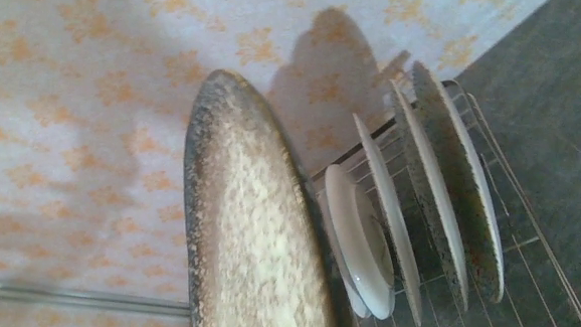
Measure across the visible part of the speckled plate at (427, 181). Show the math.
Actual size ≈ 20.8 cm
Opposite edges: (395, 84), (467, 301)
Size in the image = √((467 - 395)² + (301 - 84)²) = 229 px
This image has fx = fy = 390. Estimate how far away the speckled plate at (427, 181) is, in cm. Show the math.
Distance from the camera = focal length × actual size / size in the image = 390 × 20.8 / 229 = 35.4 cm
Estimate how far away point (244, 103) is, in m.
0.157
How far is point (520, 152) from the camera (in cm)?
48.1
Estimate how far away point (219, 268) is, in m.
0.267
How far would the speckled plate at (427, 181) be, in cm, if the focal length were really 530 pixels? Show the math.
Distance from the camera = focal length × actual size / size in the image = 530 × 20.8 / 229 = 48.1 cm
